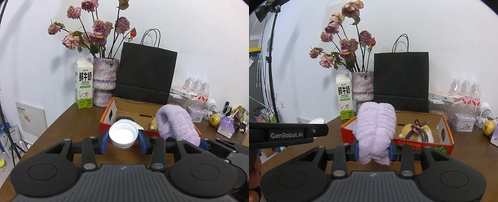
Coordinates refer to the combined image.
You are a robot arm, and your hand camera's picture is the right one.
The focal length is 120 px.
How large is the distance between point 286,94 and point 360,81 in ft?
3.60

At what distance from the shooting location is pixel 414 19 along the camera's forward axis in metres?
0.43

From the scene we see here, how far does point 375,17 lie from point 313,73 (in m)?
0.62

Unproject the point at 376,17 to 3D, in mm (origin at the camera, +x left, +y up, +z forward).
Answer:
(-17, 549, 502)

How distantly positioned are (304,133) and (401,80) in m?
0.45

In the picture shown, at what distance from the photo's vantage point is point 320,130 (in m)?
0.12

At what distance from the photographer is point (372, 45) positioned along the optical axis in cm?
36.6

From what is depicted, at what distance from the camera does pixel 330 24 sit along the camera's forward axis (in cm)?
35.7

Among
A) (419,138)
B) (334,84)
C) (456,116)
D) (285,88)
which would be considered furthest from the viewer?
(285,88)

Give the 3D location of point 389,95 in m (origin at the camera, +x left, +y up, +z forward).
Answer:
(-0.072, 0.074, 0.515)

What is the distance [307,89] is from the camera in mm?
878

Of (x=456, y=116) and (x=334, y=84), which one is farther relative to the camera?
(x=334, y=84)

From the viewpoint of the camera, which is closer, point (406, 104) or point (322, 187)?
point (322, 187)

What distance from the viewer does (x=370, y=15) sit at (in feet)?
1.67

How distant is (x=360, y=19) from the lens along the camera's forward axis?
12.49 inches

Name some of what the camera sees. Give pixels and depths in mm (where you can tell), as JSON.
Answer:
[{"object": "coiled black cable", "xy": [418, 133]}, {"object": "folded lilac fleece cloth", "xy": [375, 132], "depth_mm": 120}, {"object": "orange cardboard box", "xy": [445, 144]}, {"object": "small yellow plush toy", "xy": [428, 134]}]

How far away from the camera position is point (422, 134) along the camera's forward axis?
304mm

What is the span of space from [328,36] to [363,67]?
0.830ft
